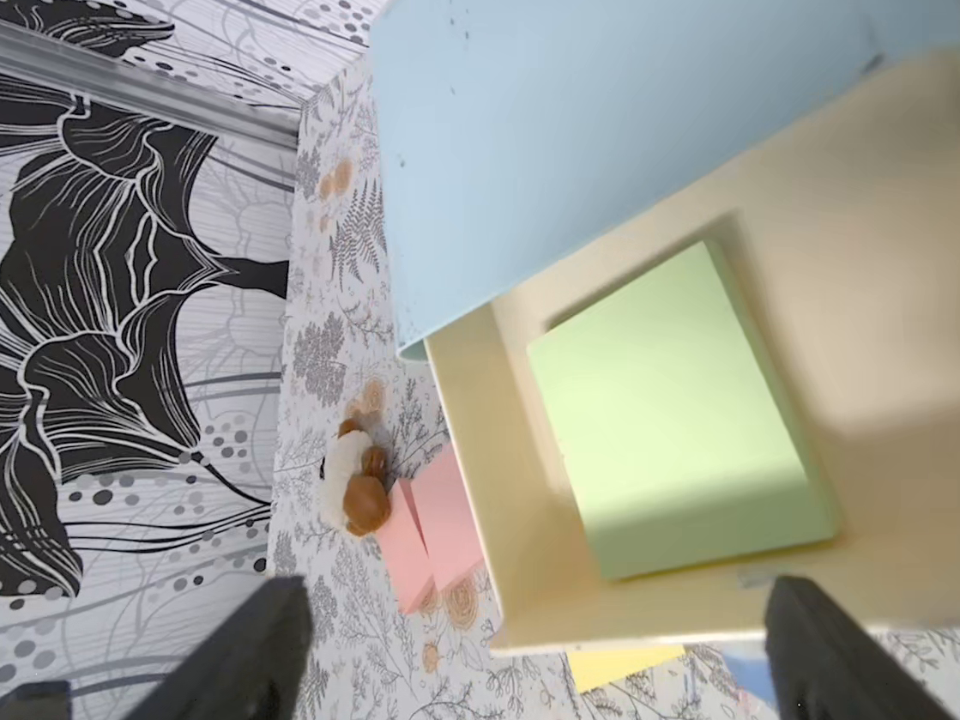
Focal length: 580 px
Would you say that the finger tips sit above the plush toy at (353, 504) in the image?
No.

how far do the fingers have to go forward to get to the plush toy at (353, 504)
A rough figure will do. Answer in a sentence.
Counting only the direction the gripper points, the plush toy at (353, 504) is ahead of the jaw tips by 0.28 metres.

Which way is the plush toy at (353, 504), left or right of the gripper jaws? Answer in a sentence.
Relative to the gripper, the plush toy at (353, 504) is on the left.

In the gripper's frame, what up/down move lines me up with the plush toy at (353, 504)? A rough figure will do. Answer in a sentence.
For the arm to point straight at the plush toy at (353, 504), its up/down shift in the gripper's frame is 0.27 metres down.

